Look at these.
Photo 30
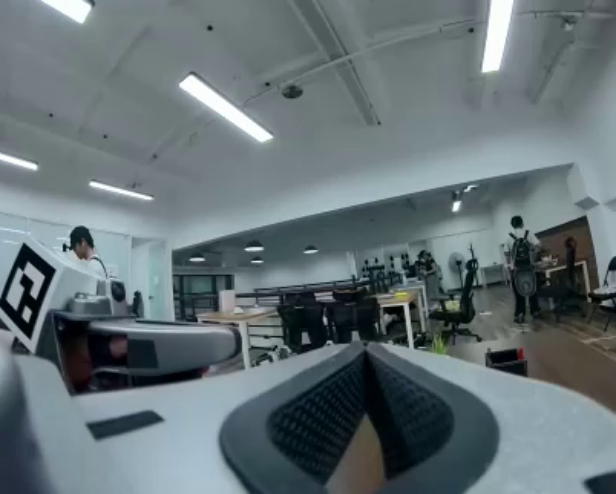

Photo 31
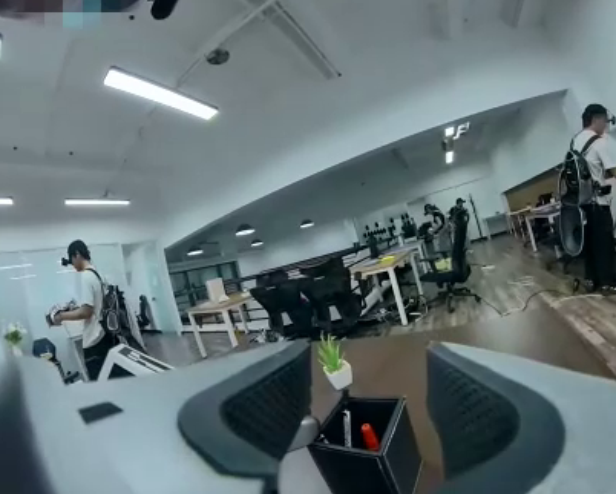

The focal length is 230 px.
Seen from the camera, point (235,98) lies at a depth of 3.1 metres.
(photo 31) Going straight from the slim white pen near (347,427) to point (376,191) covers 4.6 metres.
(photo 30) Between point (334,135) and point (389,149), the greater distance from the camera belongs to point (334,135).
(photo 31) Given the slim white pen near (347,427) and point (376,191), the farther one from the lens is point (376,191).
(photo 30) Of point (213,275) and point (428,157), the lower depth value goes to point (428,157).
